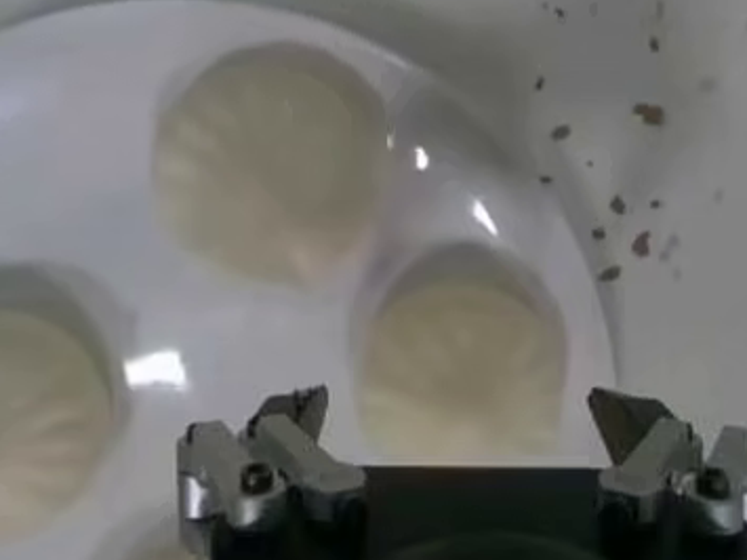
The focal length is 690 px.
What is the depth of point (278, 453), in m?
0.163
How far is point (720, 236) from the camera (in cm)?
30.5
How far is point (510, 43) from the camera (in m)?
0.285
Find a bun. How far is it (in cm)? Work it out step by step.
Pixel: (459, 361)
Edges: (362, 371), (564, 371)
Span in the image = 564 − 362 = 202 px
Physical span ≈ 8.4 cm
Depth = focal length × physical span / span in the image = 690 × 8.4 / 202 = 28.7 cm
